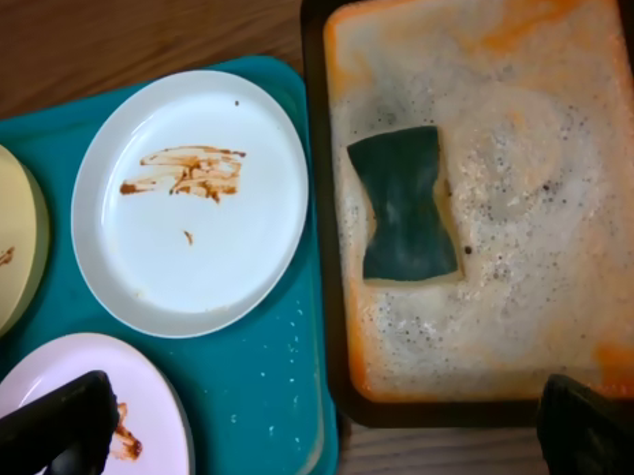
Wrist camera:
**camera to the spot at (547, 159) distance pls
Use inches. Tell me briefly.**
Along the camera's viewing axis, the spot at (547, 159) is 9.8 in out.

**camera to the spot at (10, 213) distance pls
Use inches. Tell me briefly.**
Along the camera's viewing axis, the spot at (10, 213) is 14.8 in out.

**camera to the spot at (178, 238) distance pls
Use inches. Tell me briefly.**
Along the camera's viewing axis, the spot at (178, 238) is 12.7 in out.

